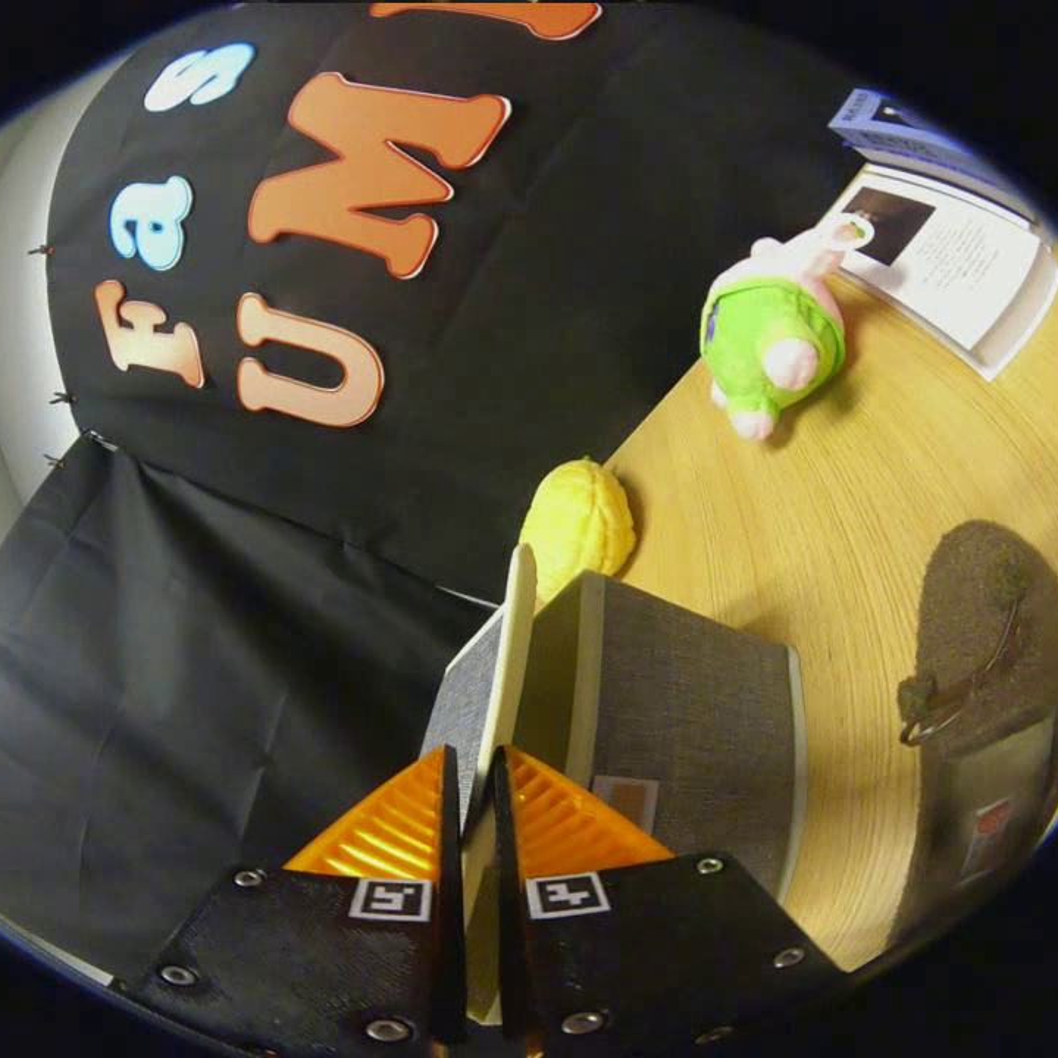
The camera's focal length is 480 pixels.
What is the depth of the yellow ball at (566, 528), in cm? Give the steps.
Actual size: about 11.6 cm
Endpoints: (525, 542), (627, 508)
Size in pixels = sqrt((627 - 525)^2 + (542 - 508)^2) = 108 px
Distance from the camera = focal length * actual size / size in pixels = 480 * 11.6 / 108 = 51.6 cm
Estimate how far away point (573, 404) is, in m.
0.691
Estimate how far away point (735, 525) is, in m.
0.359
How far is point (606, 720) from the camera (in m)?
0.162
